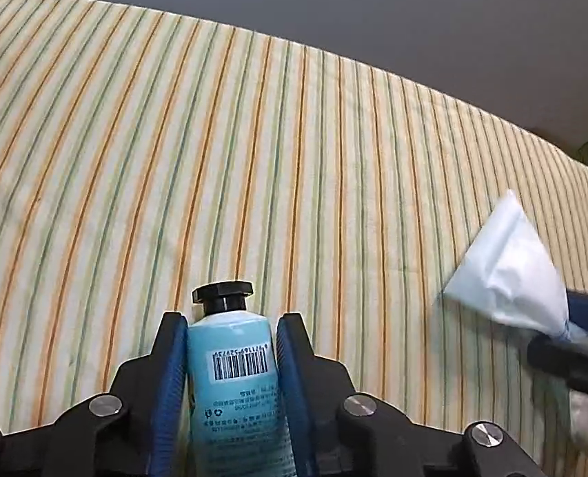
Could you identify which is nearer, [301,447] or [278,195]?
[301,447]

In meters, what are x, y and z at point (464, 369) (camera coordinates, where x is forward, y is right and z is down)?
(0.154, 0.069, 0.052)

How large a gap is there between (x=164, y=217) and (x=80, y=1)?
0.423 feet

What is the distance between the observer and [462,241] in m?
0.181

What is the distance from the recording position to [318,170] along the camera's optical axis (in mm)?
169

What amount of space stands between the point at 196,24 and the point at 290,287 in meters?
0.134

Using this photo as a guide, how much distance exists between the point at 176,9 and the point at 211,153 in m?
0.484

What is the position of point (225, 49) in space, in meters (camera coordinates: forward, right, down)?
(0.180, -0.030, -0.087)

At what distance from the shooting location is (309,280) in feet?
0.485

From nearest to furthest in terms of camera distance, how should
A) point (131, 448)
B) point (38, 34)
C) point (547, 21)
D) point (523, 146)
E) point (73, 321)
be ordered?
point (131, 448) → point (73, 321) → point (38, 34) → point (523, 146) → point (547, 21)

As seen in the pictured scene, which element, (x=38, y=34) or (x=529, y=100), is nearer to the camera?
(x=38, y=34)

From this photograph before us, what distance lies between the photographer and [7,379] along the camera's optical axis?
0.327ft

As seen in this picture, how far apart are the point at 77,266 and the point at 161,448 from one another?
76mm

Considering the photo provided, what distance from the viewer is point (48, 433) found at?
0.061m

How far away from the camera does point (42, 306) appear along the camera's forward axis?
11.2 centimetres

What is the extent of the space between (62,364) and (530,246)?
16.9 centimetres

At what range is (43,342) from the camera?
109 millimetres

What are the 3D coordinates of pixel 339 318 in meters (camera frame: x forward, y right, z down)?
(0.146, 0.016, 0.028)

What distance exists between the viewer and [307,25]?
0.553m

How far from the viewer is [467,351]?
15.8cm

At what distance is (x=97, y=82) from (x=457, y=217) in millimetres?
168

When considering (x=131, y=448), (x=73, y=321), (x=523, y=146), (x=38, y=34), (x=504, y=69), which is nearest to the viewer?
(x=131, y=448)
